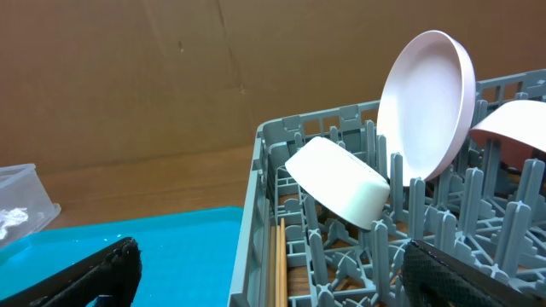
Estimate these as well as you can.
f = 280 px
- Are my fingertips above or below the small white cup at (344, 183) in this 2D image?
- Below.
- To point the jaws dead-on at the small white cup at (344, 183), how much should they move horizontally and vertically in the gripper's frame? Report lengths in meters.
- Right by 0.067 m, down by 0.062 m.
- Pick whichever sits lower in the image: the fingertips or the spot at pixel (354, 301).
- The spot at pixel (354, 301).
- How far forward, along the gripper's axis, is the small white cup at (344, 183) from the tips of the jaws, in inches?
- 5.9 in.
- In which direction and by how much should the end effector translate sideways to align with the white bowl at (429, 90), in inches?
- Right by 7.7 in.
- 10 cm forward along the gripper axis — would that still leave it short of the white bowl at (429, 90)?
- Yes.
